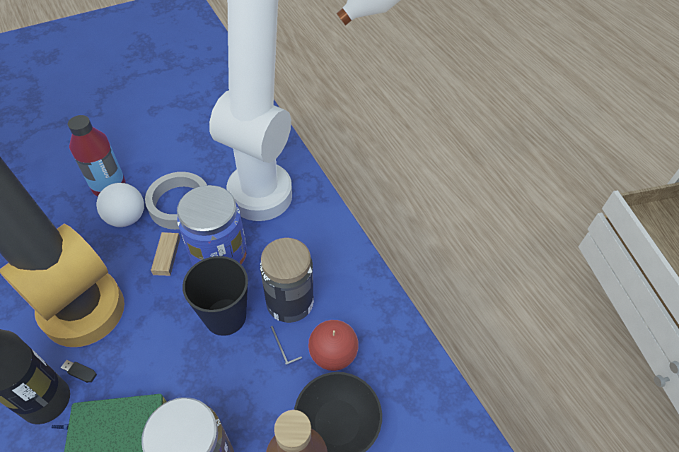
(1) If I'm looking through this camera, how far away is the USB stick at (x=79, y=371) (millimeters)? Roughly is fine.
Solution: 708 millimetres
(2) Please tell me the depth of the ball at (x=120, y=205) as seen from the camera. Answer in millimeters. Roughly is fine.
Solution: 804 millimetres
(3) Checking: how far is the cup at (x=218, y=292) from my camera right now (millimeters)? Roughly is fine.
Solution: 764 millimetres
